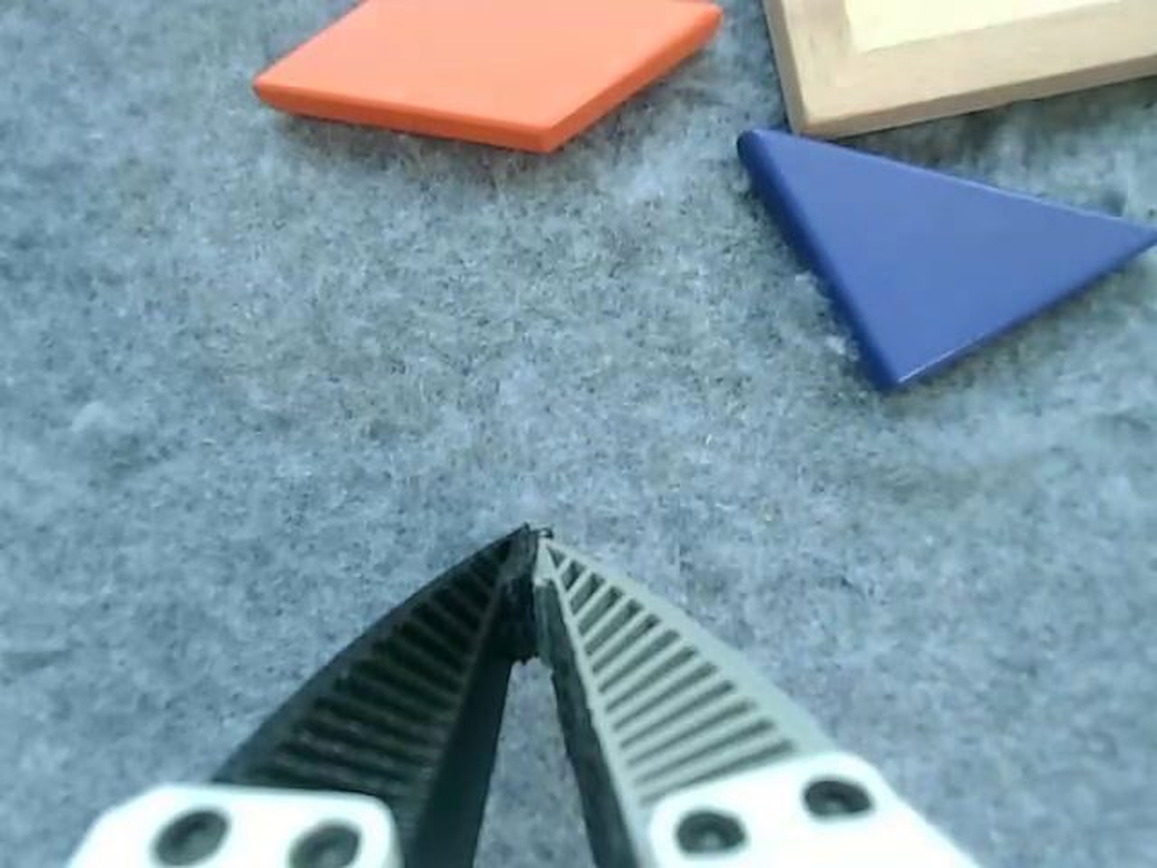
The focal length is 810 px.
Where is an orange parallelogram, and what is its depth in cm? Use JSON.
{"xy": [487, 67], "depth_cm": 12.6}
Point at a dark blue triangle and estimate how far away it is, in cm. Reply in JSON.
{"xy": [931, 248], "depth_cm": 12.0}
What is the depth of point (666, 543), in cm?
12.9
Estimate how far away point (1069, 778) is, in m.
0.12
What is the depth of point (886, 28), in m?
0.13
